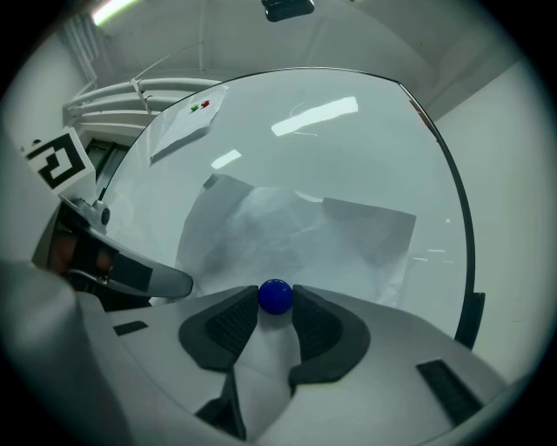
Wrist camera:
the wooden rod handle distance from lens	Not found.
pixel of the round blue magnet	[275, 296]
